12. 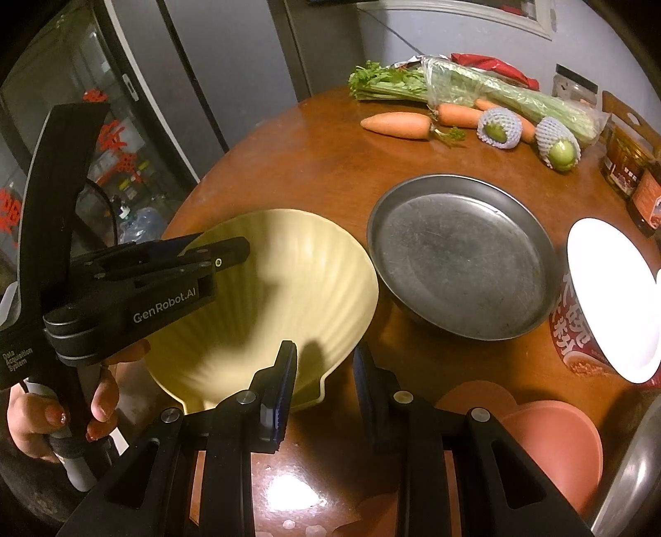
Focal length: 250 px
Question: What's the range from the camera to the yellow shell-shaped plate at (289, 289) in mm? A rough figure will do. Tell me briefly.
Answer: Looks like 168 millimetres.

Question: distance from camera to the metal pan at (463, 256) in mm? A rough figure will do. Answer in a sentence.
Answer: It's roughly 158 millimetres from the lens.

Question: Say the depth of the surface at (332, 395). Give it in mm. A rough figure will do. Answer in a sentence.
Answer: I'd estimate 130 millimetres.

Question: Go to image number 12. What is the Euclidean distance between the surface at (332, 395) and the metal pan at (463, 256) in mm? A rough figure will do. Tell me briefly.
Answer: Somewhere around 125 millimetres.

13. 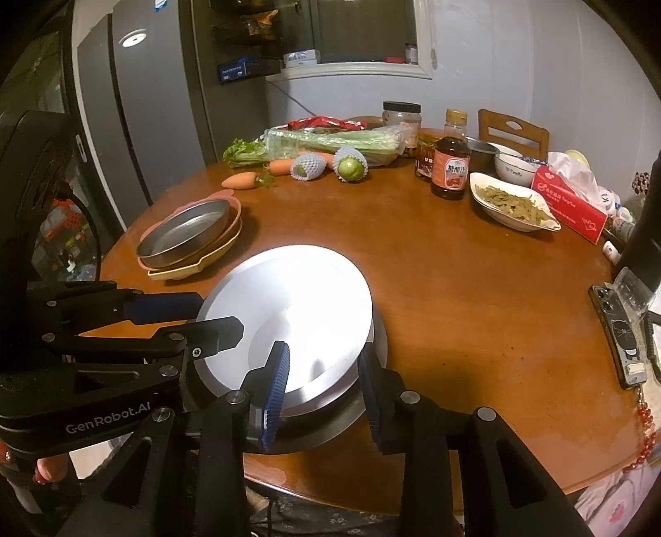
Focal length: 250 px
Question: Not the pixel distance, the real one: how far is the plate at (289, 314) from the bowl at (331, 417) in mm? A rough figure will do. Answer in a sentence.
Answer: It's about 83 millimetres.

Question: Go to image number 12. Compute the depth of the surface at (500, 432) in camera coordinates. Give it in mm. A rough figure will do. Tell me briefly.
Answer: Around 53 millimetres.

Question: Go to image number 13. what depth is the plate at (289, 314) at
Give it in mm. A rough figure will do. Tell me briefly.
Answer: 182 millimetres, roughly.

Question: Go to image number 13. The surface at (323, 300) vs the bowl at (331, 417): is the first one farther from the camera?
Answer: yes

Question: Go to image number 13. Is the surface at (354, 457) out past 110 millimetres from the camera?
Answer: yes

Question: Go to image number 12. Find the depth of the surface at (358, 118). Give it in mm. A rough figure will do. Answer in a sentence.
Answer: I'd say 306 millimetres.

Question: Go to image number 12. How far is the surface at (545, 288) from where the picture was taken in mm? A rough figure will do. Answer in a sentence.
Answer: It's 126 millimetres away.

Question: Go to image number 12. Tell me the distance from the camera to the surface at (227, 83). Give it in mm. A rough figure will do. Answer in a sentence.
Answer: It's 682 millimetres away.

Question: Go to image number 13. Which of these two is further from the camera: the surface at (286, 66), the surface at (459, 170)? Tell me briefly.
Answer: The surface at (286, 66), I'd say.

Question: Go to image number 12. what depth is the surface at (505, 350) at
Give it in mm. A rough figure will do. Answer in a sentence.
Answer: I'd estimate 121 millimetres.

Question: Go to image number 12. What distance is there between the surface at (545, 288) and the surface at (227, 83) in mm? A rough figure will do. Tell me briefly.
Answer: Estimated: 1064 millimetres.

